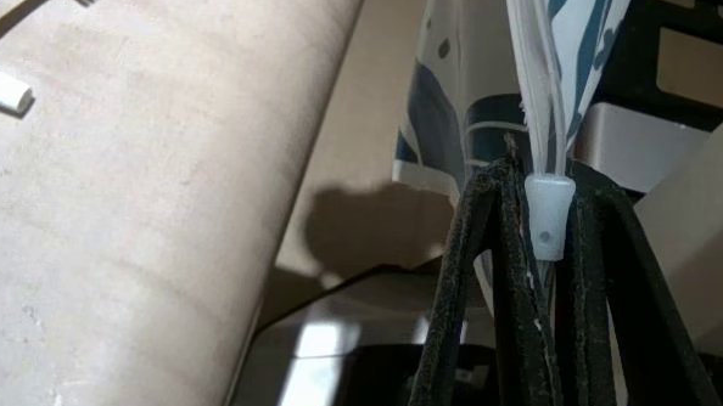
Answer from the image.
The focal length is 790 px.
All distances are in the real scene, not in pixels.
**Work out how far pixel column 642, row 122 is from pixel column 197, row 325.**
26.7cm or so.

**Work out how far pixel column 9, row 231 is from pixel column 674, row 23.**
38.1cm or so.

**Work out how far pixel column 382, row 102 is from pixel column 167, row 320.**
91.4cm or so.

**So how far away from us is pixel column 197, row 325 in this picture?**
25.9cm or so.

